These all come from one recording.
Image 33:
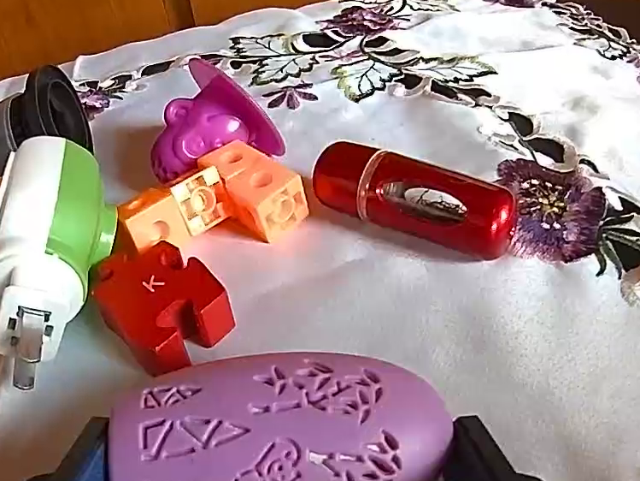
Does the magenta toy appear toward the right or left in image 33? left
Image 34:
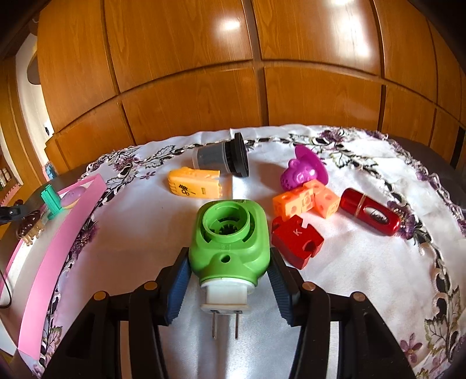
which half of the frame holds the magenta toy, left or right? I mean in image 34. right
